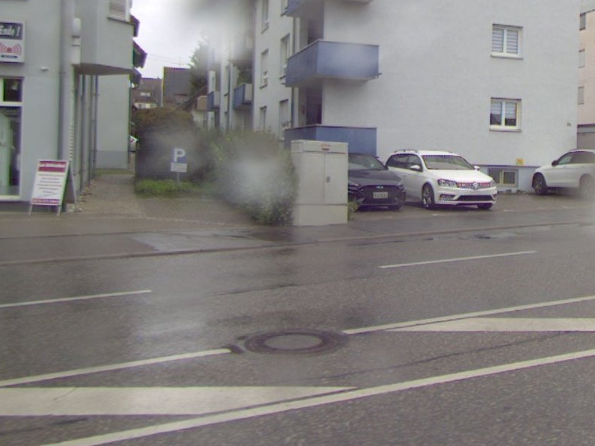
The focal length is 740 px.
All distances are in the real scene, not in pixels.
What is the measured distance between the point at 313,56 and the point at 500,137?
7.92 m

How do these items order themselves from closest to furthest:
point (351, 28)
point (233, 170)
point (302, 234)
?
point (302, 234)
point (233, 170)
point (351, 28)

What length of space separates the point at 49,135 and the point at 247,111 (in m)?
26.8

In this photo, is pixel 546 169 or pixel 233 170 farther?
pixel 546 169

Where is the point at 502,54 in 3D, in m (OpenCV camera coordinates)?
(7.62, -6.00, 26.25)

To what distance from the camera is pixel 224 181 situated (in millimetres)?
20795

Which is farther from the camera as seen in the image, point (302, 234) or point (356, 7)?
point (356, 7)

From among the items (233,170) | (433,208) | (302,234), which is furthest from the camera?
(233,170)

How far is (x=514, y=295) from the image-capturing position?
27186 mm

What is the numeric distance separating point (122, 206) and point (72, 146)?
3448 millimetres

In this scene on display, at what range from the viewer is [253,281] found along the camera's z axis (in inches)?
563

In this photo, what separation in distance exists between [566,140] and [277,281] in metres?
17.3

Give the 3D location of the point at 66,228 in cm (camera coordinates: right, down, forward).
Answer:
(-372, 6, 1267)

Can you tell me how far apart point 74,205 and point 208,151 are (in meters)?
11.4

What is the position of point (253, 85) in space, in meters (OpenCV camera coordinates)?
(-2.18, -6.76, 37.57)

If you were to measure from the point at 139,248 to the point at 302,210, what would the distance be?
13.3ft

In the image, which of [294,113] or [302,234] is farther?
[294,113]

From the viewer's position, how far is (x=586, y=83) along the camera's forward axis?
53036mm

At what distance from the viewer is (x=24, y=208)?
15422mm

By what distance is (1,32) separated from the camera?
15457 mm

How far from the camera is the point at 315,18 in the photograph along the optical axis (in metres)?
28.9

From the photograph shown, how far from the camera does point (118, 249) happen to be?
1085 centimetres

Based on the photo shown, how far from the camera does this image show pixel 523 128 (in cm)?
2672
